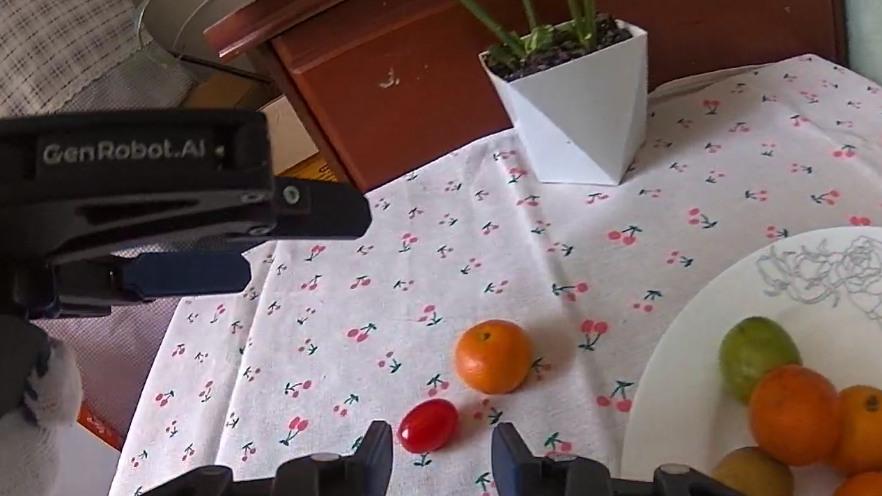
Operator: Looking at the small red cherry tomato at <430, 423>, how wide is it? Roughly is fine. Reply in plain English.
Robot: Just about 1 inch.
Operator: quick check: the small red cherry tomato at <430, 423> or the orange at <793, 405> closer to cam? Reply in plain English.
Robot: The orange is the nearer one.
Operator: Say how far the orange at <793, 405> is from the white plate at <867, 329>. Roughly is fine. Reply in plain English.
Robot: About 3 inches apart.
